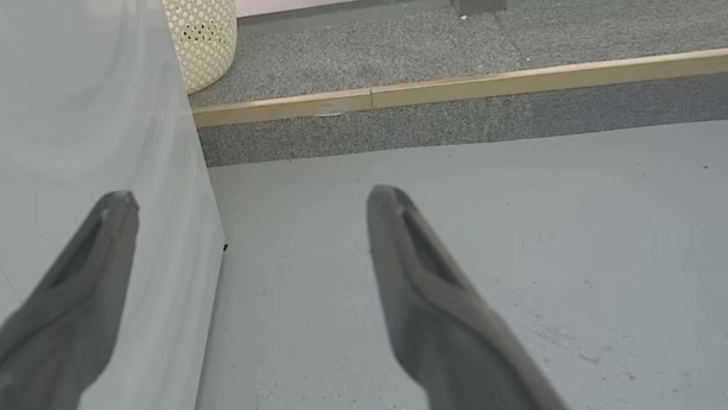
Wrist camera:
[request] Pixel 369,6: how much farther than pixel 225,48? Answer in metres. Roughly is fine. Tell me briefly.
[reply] Pixel 369,6 sits 0.21 meters further back.
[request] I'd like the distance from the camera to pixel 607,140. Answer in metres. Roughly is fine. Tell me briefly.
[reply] Maybe 1.02 meters.
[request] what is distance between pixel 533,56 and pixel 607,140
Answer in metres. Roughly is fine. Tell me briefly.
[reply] Approximately 0.18 meters.
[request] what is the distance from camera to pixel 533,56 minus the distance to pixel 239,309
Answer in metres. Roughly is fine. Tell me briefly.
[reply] It's 0.21 meters deeper.
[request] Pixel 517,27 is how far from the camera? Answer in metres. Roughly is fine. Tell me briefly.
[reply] I'd estimate 1.08 meters.
